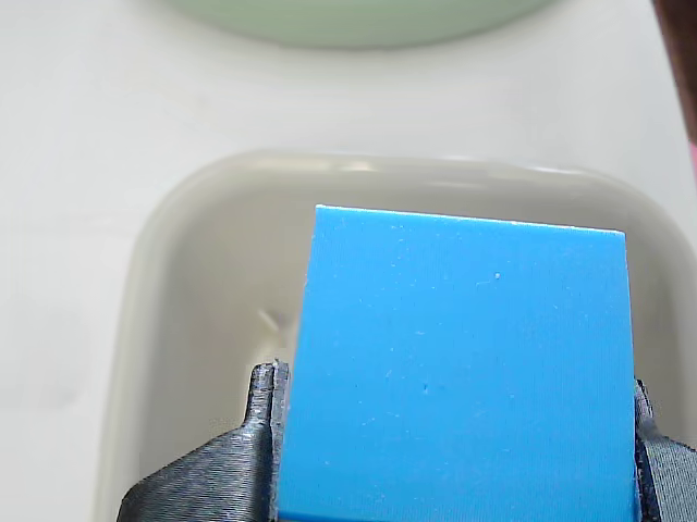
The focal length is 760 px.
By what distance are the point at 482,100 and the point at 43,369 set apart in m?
0.258

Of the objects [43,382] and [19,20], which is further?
[19,20]

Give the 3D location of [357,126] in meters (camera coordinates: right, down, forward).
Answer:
(-0.006, -0.069, 0.372)

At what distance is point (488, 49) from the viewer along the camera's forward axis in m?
0.395

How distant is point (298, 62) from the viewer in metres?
0.393

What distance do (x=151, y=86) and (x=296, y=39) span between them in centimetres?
8.5

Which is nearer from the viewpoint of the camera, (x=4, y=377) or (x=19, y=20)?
(x=4, y=377)

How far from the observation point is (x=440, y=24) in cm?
40.4

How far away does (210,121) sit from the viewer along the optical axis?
0.377 m

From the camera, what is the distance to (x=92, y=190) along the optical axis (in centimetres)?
36.0

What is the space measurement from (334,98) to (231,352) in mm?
147

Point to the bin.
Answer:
[186,327]

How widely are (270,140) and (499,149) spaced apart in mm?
114

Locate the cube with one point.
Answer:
(457, 371)

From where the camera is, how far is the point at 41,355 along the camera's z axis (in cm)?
32.1

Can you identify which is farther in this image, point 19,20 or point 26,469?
point 19,20

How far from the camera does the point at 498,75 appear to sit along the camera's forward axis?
38.6cm

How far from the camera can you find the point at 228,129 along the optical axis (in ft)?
1.225

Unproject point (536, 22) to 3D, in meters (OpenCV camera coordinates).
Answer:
(0.097, -0.141, 0.405)
